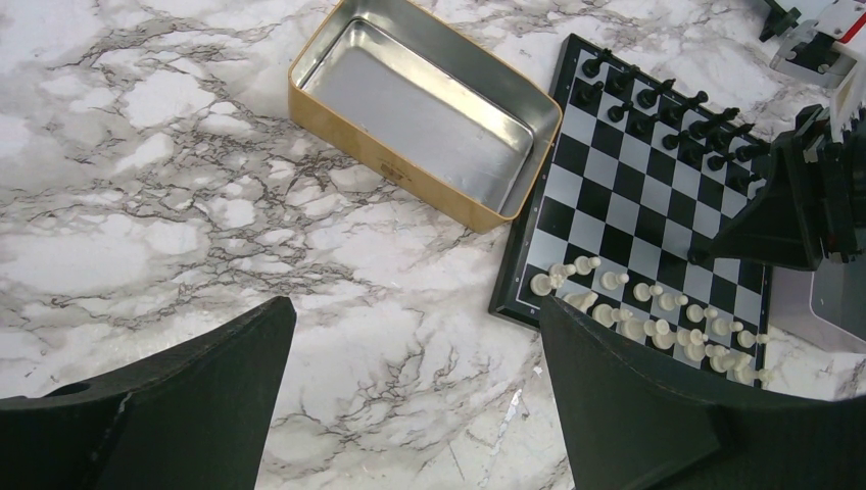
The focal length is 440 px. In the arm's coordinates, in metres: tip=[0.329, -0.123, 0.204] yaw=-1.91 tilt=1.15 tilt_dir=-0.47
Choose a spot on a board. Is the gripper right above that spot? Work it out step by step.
Board: at (626, 206)
Where the gripper would land: (350, 338)
Offset right in the image ~ 0.241 m
Offset up in the image ~ 0.121 m
Image right, in the arm's axes = (cos(yaw), sin(yaw)) = (cos(-1.91), sin(-1.91)) = (-0.333, -0.943)
Image up, in the arm's axes = (-sin(yaw), cos(yaw)) = (0.943, -0.333)
Move = offset right * image right + offset up * image up = 0.241 * (-0.333, -0.943) + 0.121 * (0.943, -0.333) = (0.034, -0.268) m
Target = tip + move = (0.329, -0.123) + (0.034, -0.268) = (0.363, -0.391) m
Length of the move = sqrt(0.034**2 + (-0.268)**2) = 0.270 m
Lined up (within 0.02 m)? 0.270 >= 0.02, so no
